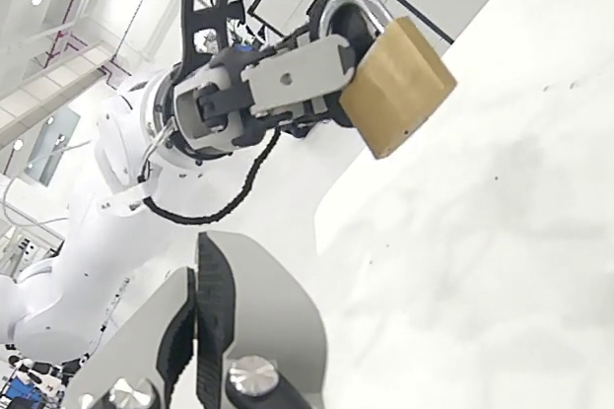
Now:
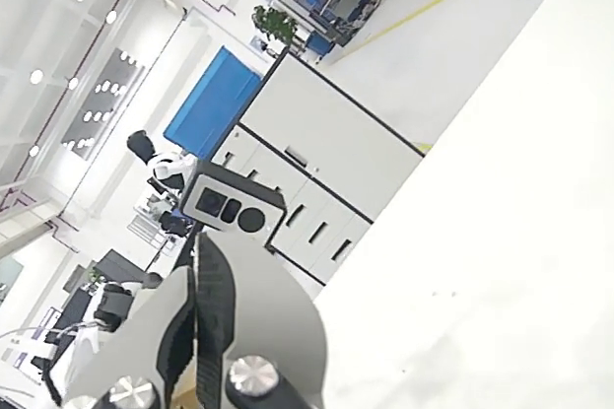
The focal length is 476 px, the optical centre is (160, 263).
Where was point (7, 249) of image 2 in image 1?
[62, 99]
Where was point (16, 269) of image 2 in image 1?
[73, 119]
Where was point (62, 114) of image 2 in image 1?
out of view
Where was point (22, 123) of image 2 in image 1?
out of view
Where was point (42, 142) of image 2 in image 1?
out of view
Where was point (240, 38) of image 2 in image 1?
out of view
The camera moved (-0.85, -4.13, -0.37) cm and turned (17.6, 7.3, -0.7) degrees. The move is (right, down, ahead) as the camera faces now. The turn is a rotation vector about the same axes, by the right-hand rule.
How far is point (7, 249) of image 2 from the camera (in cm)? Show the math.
In image 1: (62, 99)
Lens distortion: small
Corrected for the turn = (62, 99) rotated by (-17.6, -7.3, 0.7) degrees = (5, 247)
Shift in x = 5 - 7 = -2 px, too small to triangulate
Depth: about 612.7 cm
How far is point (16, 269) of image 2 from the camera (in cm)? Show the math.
In image 1: (73, 119)
Lens distortion: small
Corrected for the turn = (73, 119) rotated by (-17.6, -7.3, 0.7) degrees = (14, 266)
Shift in y = 266 - 269 = -3 px, too small to triangulate
Depth: about 610.5 cm
